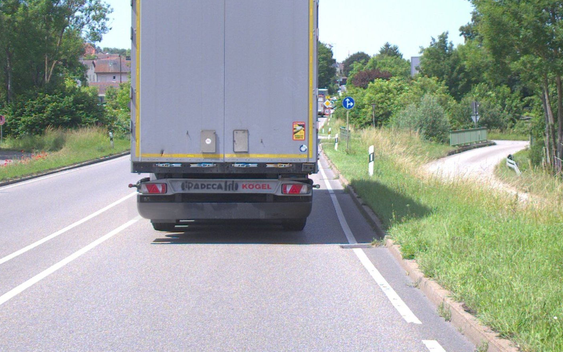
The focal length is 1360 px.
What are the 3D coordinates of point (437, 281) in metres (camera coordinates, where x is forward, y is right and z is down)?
(13.18, 1.51, 1.01)

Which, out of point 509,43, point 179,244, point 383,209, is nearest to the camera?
point 179,244

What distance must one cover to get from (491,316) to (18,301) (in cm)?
445

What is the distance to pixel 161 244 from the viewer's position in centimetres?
1845

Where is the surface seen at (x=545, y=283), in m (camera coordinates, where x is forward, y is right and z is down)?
(11.63, 2.25, 0.91)

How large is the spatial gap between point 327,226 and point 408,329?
37.4 feet

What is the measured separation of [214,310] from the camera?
1189 cm

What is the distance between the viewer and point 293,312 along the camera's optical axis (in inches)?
469

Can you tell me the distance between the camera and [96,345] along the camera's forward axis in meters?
9.87

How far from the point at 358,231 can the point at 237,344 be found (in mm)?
11060

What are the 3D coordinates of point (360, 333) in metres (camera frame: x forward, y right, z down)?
(10.63, 0.61, 1.22)

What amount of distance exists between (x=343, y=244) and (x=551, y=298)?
8.38 meters

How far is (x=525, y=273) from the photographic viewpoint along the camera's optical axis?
12307 millimetres

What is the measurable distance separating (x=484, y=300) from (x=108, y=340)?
3.10m

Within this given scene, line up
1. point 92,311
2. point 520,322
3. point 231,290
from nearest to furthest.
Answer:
point 520,322, point 92,311, point 231,290

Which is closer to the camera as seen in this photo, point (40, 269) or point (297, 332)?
point (297, 332)

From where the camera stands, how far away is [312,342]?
1018 centimetres

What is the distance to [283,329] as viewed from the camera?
35.3 ft

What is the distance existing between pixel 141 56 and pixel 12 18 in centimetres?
6137

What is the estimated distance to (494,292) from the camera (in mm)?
11389

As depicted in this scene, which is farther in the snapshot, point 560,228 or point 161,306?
point 560,228

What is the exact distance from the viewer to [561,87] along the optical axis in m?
64.3

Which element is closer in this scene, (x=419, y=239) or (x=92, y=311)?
(x=92, y=311)
